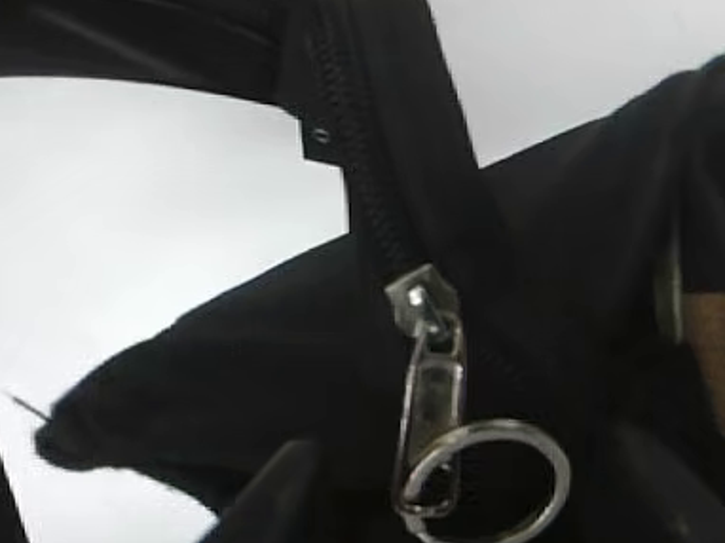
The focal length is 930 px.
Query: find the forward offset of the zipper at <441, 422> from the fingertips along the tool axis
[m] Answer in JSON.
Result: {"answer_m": 0.018}
